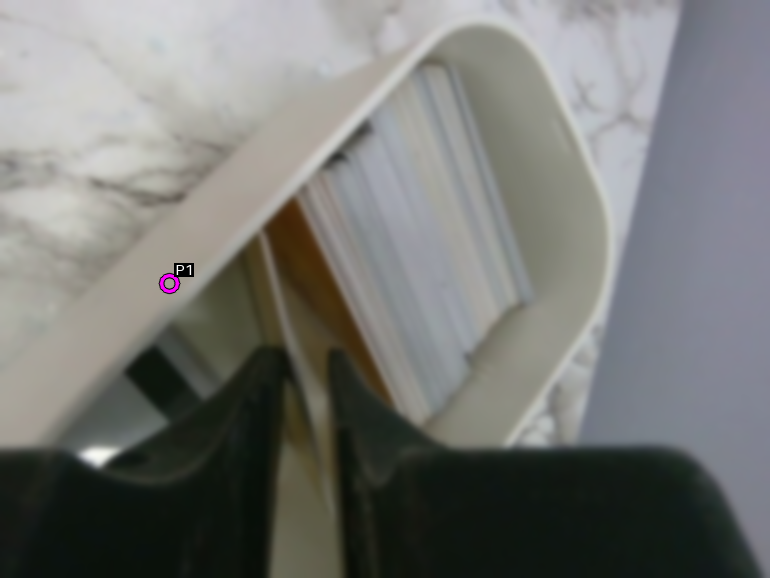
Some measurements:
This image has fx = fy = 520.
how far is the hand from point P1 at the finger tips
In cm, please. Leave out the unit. 5
